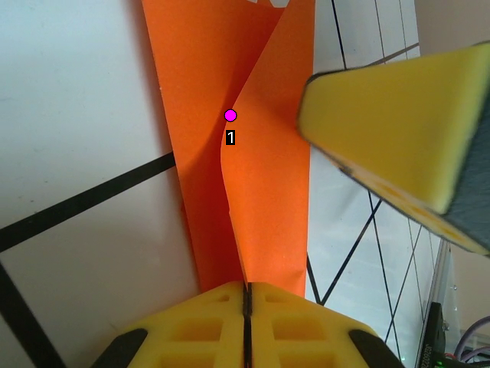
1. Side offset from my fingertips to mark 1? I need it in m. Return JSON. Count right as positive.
{"right_m": -0.006}
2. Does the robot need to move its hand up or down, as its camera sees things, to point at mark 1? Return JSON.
{"result": "up"}
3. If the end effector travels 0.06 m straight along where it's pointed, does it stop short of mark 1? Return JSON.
{"result": false}
